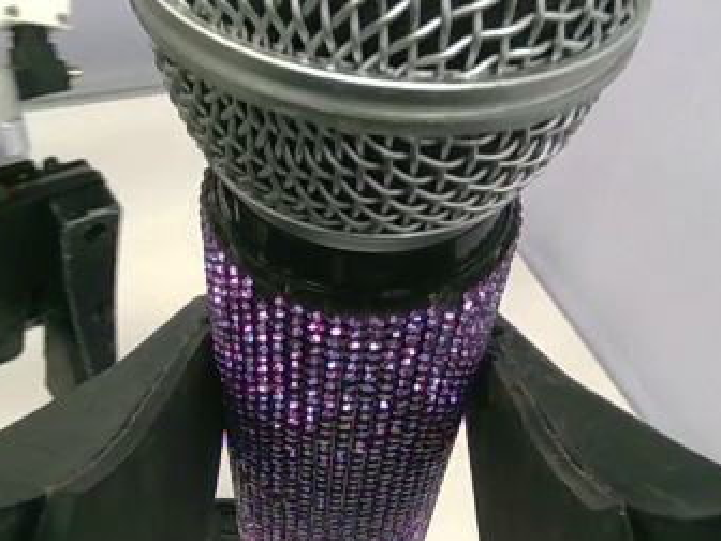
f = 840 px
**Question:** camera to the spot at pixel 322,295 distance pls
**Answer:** I'd say 3.9 inches.

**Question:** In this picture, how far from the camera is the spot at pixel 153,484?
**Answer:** 3.8 inches from the camera.

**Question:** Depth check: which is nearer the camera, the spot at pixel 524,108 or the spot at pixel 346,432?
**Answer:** Going with the spot at pixel 524,108.

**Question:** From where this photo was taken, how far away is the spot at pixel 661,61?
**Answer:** 27.0 inches.

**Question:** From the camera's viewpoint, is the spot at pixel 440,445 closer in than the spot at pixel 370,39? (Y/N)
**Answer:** N

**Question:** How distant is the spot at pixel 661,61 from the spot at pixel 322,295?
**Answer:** They're about 26.2 inches apart.

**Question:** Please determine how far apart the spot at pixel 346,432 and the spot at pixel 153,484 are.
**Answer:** Straight line: 1.2 inches.

